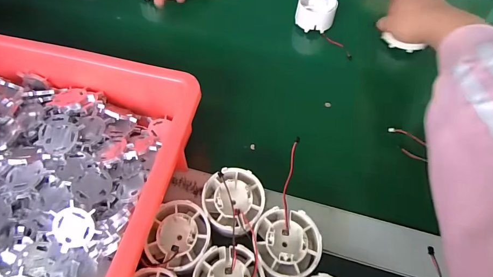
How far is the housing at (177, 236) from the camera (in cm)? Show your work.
Endpoints: (193, 202), (168, 269)
Physical size ≈ 5.8 cm
Apparent size = sqrt((193 - 168)^2 + (269 - 202)^2) = 72 px
Focal length ≈ 310 px
Distance from the camera = focal length * physical size / apparent size = 310 * 5.8 / 72 = 25.0 cm
